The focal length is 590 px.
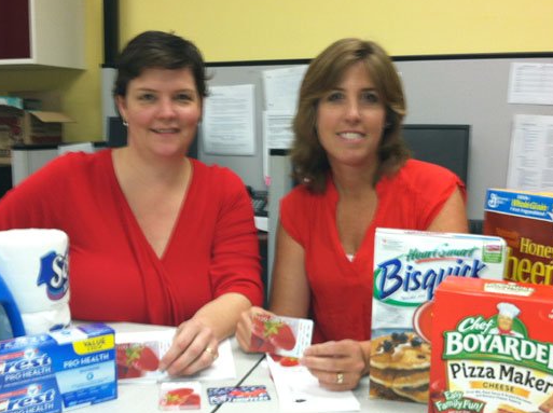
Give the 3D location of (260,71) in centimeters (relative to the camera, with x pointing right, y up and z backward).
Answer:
(-7, 60, -269)

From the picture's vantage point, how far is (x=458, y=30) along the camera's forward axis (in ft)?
8.92

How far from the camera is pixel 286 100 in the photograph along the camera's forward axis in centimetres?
265

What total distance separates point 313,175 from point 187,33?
71.4 inches

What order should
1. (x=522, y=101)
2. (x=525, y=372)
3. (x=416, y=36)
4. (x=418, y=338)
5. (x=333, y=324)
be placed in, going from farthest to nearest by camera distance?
(x=416, y=36) > (x=522, y=101) > (x=333, y=324) > (x=418, y=338) > (x=525, y=372)

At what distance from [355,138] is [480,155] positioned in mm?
1126

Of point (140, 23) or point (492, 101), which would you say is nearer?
point (492, 101)

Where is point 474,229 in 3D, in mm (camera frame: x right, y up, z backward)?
(637, -74, -1942)

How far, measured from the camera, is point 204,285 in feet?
4.82

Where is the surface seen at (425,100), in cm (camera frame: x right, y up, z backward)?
(60, 42, -244)

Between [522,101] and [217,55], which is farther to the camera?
[217,55]

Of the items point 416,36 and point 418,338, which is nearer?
point 418,338

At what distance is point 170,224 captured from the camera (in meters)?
1.52

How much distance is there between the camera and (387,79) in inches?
58.7

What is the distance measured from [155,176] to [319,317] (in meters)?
0.57

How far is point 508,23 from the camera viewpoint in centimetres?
266

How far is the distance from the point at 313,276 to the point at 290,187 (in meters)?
0.35

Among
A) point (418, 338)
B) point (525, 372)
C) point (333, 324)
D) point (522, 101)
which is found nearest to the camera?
point (525, 372)

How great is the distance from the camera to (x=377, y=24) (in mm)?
2829

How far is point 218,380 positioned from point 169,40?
86 centimetres

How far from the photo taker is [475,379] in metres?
0.82

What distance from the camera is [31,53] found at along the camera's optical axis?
2.92 m

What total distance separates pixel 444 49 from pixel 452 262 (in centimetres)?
203
